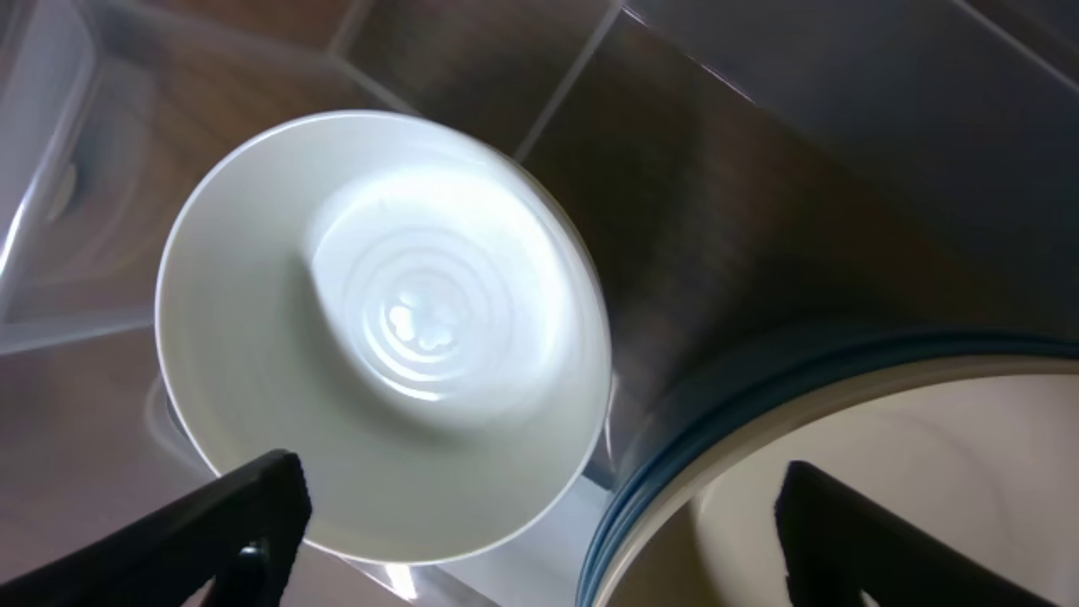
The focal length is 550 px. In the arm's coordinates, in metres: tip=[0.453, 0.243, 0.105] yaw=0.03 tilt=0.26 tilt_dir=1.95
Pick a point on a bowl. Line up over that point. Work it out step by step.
Bowl: at (417, 422)
Going straight down, the gripper lands at: (563, 339)
Error right in the picture ~ -0.047 m
Error up in the picture ~ -0.023 m
Picture right, in the arm's axes = (cos(yaw), sin(yaw)) = (cos(0.03), sin(0.03)) = (1.000, 0.030)
Picture up, in the arm's axes = (-sin(yaw), cos(yaw)) = (-0.030, 1.000)
Move = error right * picture right + error up * picture up = -0.047 * (1.000, 0.030) + (-0.023) * (-0.030, 1.000) = (-0.046, -0.024) m
New position = tip + move = (0.453, 0.243) + (-0.046, -0.024) = (0.407, 0.219) m
Distance to move = sqrt((-0.046)**2 + (-0.024)**2) = 0.052 m
Lined up to begin with (within 0.02 m)? 0.052 >= 0.02, so no
